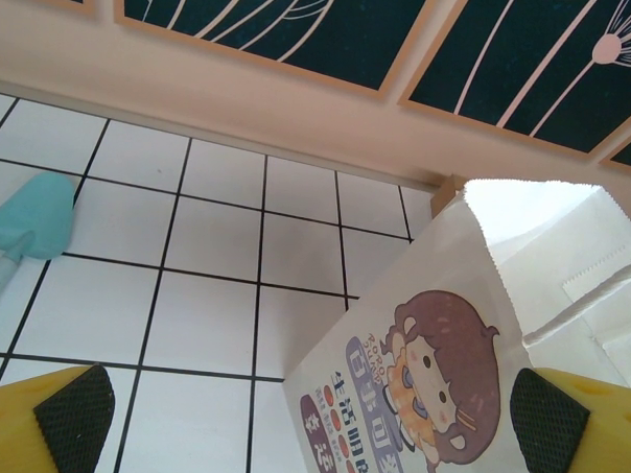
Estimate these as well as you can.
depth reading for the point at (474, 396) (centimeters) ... 16
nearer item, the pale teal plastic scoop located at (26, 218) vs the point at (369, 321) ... point at (369, 321)
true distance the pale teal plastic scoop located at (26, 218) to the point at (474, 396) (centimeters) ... 41
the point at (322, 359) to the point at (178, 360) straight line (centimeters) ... 14
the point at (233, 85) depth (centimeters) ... 51
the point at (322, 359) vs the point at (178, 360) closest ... point at (322, 359)
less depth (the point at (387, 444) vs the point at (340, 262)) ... point at (387, 444)
